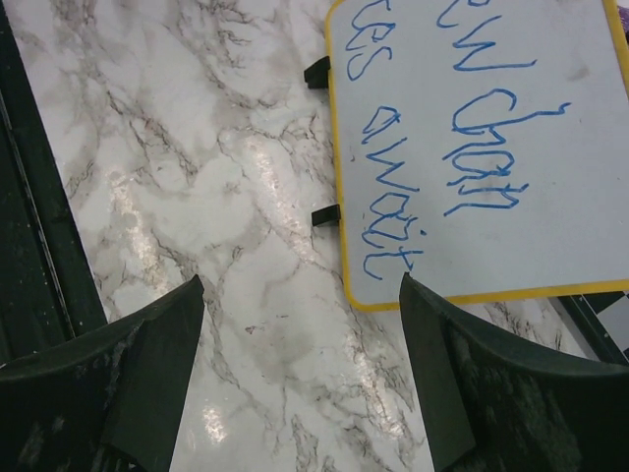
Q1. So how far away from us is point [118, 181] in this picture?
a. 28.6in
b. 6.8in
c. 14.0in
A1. c

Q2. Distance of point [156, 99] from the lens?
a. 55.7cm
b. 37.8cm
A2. b

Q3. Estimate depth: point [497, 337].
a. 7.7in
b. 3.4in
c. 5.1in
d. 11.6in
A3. b

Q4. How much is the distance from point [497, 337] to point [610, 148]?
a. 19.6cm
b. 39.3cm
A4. a

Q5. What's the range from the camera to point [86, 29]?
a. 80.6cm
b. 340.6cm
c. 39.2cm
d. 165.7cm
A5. c

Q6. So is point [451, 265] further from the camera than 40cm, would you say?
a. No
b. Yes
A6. a

